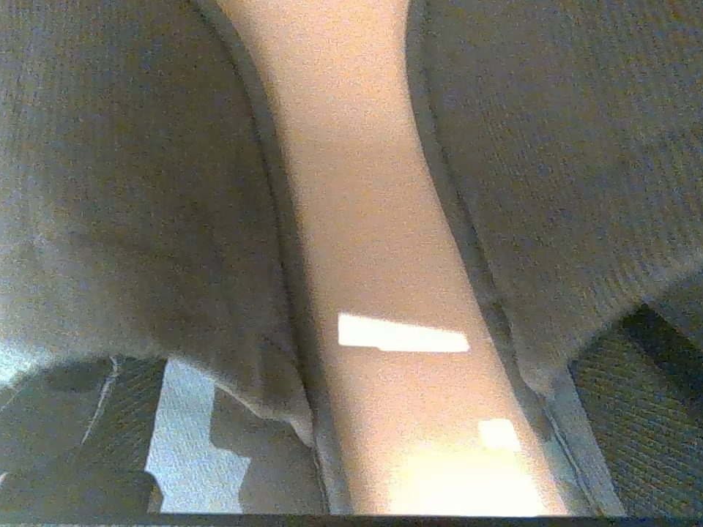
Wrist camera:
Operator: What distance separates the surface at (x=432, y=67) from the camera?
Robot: That's 13.6 cm.
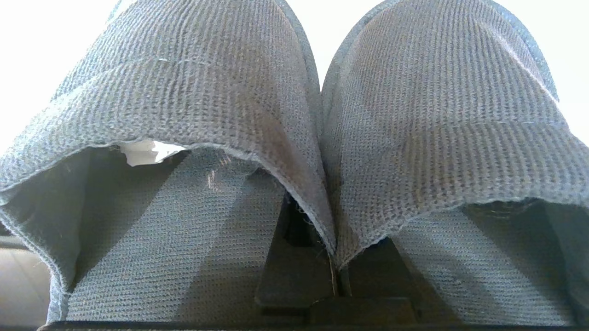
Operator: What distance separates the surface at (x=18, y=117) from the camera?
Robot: That's 44.6 cm.
